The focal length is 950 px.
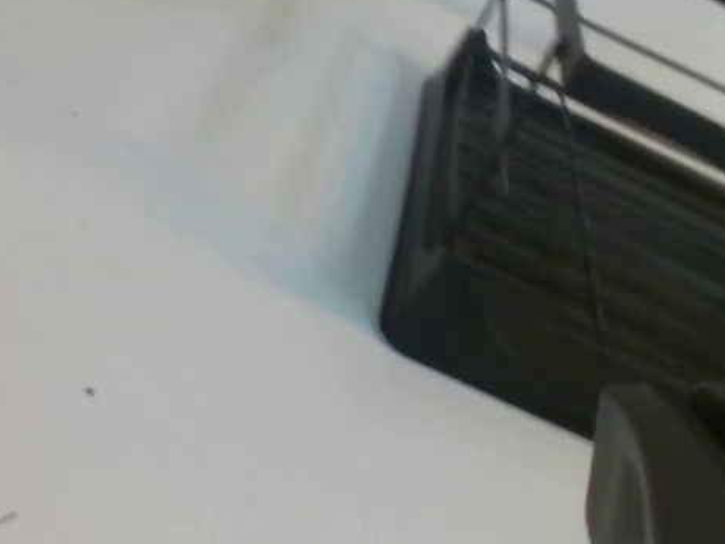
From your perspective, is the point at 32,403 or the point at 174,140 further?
the point at 174,140

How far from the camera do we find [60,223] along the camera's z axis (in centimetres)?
35.4

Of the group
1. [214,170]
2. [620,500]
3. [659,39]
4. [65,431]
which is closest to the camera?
[620,500]

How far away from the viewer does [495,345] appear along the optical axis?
37.1cm

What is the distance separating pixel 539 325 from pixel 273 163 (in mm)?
154

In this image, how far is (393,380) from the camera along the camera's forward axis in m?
0.362

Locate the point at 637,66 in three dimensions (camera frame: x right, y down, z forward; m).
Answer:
(0.207, -0.156, 0.733)

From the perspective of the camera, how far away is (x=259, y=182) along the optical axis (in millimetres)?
433

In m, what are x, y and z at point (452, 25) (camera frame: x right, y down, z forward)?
(0.067, -0.185, 0.715)

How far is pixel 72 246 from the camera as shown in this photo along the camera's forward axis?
1.139 ft

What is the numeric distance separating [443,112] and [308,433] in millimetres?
229

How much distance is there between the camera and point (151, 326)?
13.07 inches

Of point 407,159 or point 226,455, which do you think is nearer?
point 226,455

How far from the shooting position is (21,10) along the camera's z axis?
46.8cm

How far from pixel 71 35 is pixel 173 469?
0.880 feet

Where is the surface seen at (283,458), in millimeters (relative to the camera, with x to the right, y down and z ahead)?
(-26, 61, 309)

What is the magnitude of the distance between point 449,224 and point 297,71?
211 millimetres

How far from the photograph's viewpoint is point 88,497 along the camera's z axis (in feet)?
0.878

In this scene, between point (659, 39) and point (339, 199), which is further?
point (659, 39)

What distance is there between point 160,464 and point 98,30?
27.9 cm

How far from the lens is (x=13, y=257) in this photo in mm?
330

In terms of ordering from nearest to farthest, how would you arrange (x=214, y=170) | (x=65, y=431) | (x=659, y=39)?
(x=65, y=431), (x=214, y=170), (x=659, y=39)

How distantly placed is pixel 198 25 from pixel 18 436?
325mm
